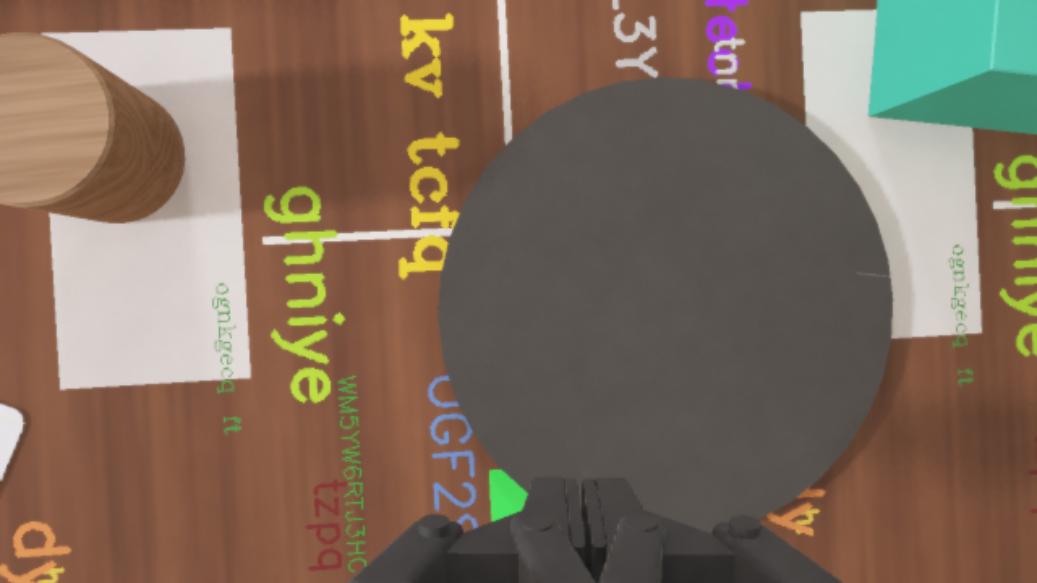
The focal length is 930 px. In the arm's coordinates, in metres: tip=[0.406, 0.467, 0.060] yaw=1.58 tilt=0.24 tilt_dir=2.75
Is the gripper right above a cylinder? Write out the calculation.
Cylinder: pixel (81, 136)
Spot straight below the gripper: (546, 458)
Error right in the image ~ -0.083 m
Error up in the image ~ 0.063 m
Image right, in the arm's axes = (cos(yaw), sin(yaw)) = (cos(1.58), sin(1.58)) = (-0.009, 1.000)
Image up, in the arm's axes = (-sin(yaw), cos(yaw)) = (-1.000, -0.009)
Move = error right * image right + error up * image up = -0.083 * (-0.009, 1.000) + 0.063 * (-1.000, -0.009) = (-0.062, -0.084) m
New position = tip + move = (0.406, 0.467) + (-0.062, -0.084) = (0.344, 0.383) m
Distance to move = sqrt((-0.062)**2 + (-0.084)**2) = 0.104 m
Lined up (within 0.02 m)? 0.104 >= 0.02, so no
